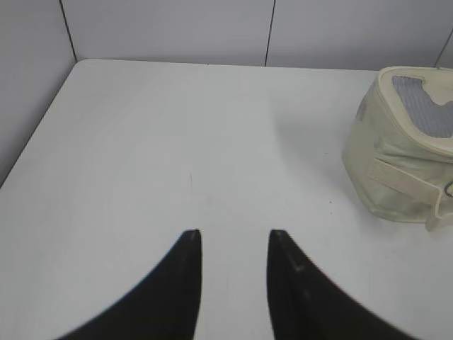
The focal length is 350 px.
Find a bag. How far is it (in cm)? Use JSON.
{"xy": [396, 170], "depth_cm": 39.3}
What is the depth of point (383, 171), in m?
0.408
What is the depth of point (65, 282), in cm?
37.3
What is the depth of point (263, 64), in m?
0.759
